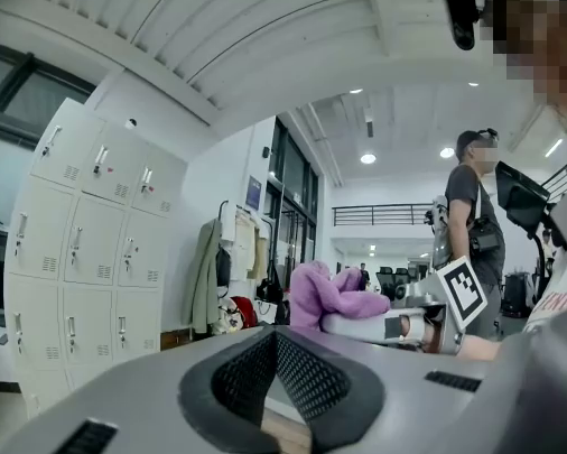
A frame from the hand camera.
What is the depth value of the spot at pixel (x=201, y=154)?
Estimated at 69.6 in.
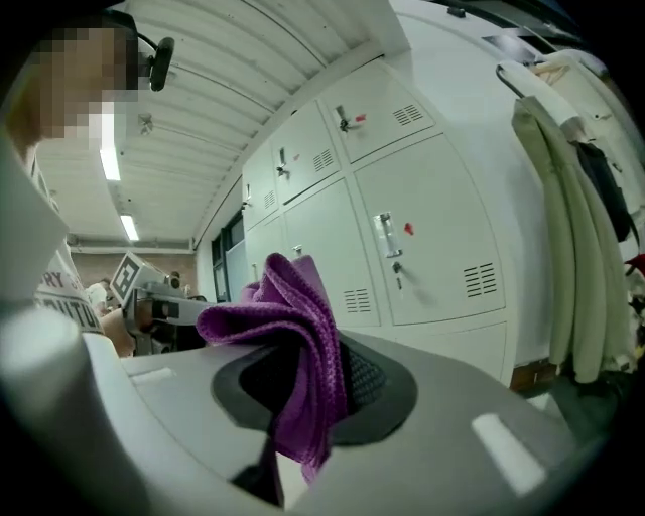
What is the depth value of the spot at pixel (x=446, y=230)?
Estimated at 10.8 in.
